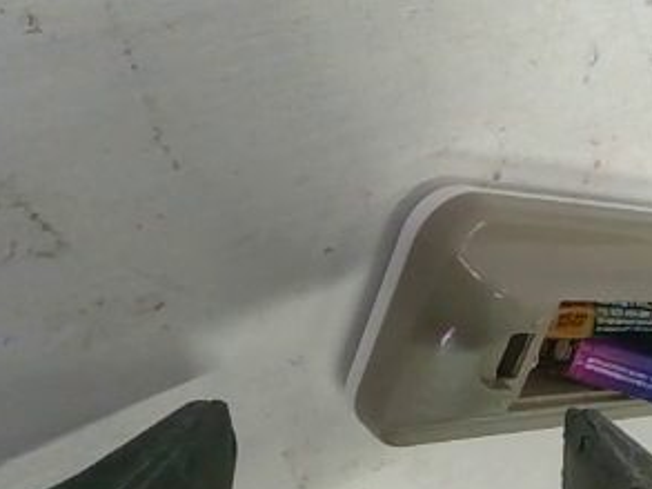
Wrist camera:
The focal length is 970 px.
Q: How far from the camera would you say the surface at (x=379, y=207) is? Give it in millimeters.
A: 166
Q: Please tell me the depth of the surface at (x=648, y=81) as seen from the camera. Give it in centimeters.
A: 18.6
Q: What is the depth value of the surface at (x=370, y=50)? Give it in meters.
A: 0.150
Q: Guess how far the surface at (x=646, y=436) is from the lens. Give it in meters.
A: 0.256
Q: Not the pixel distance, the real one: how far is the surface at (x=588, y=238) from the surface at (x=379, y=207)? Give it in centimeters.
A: 3.9
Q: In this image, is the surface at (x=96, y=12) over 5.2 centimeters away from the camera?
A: yes
